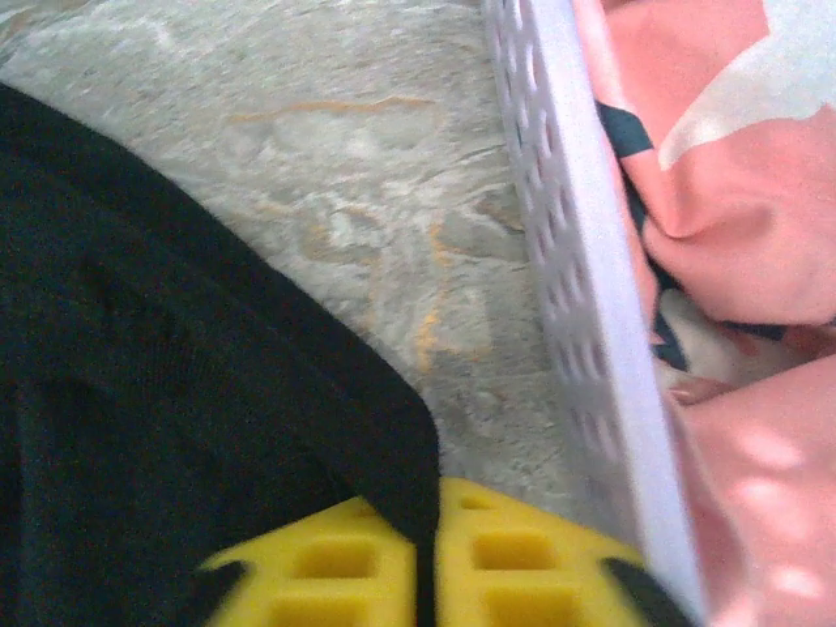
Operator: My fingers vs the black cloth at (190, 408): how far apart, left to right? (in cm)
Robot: 6.5 left
